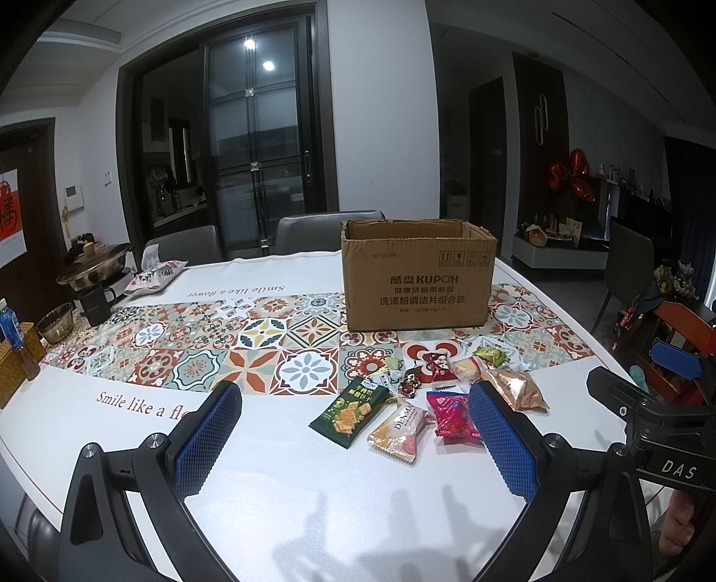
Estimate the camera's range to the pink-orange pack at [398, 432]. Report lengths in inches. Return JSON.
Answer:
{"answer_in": 9.7}
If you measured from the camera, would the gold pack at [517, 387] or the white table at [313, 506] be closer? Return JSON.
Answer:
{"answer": "white table"}
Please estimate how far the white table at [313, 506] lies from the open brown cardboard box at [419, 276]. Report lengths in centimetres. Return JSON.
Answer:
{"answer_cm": 32.2}
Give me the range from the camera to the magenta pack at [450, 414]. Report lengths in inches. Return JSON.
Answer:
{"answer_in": 10.1}
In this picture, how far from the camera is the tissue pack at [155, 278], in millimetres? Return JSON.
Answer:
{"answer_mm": 642}
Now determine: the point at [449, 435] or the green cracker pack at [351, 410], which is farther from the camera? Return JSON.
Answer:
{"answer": "green cracker pack at [351, 410]"}
